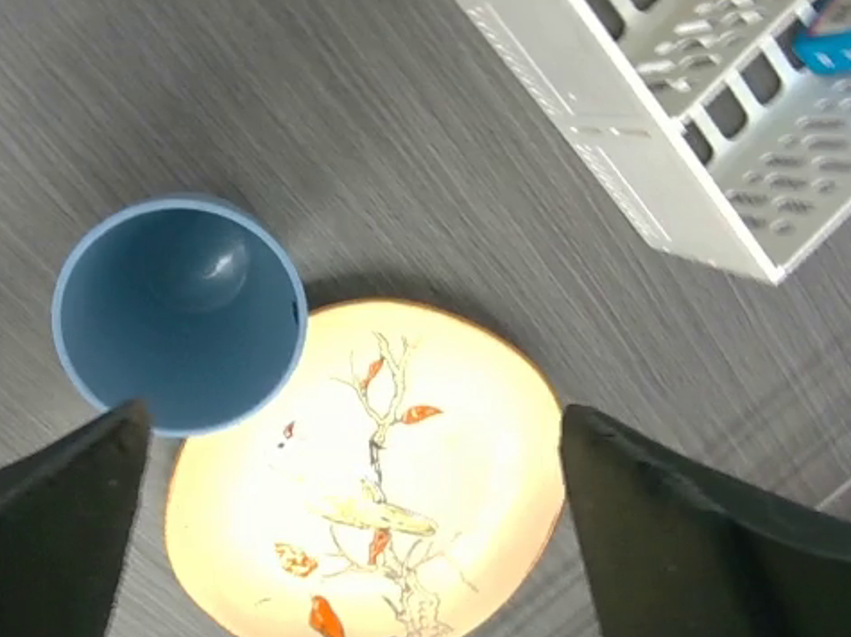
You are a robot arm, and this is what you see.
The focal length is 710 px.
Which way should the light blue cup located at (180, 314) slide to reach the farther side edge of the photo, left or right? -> Right.
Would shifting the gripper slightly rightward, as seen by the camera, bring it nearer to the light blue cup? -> No.
